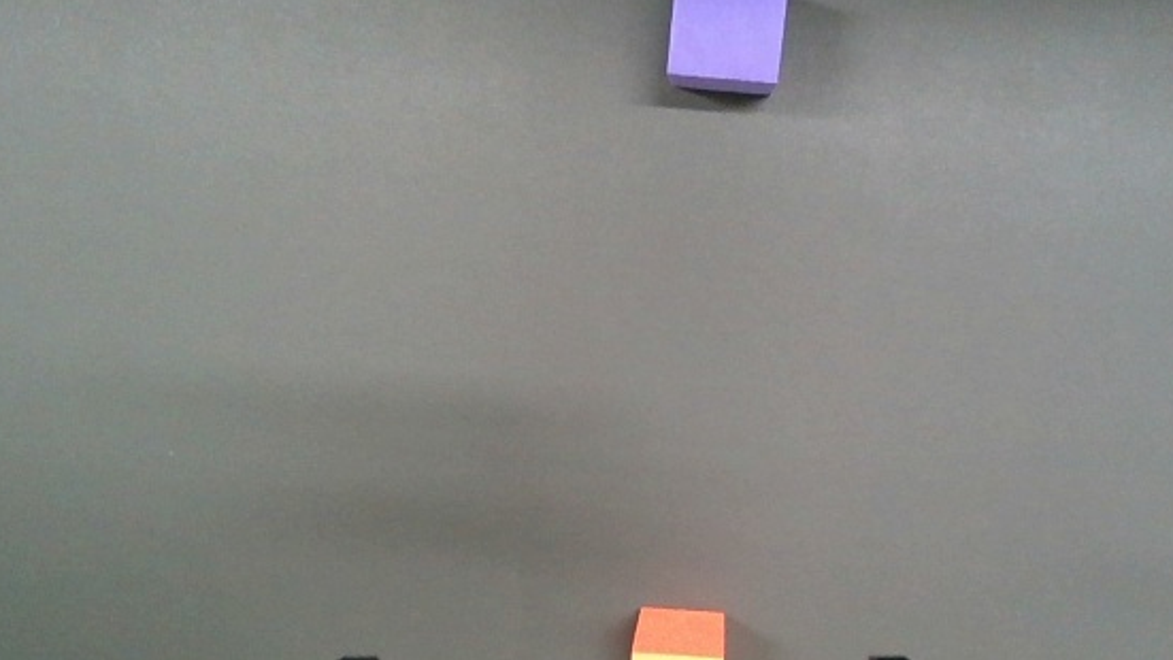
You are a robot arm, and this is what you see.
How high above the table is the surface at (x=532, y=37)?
0.0 cm.
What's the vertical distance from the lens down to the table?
53.9 cm.
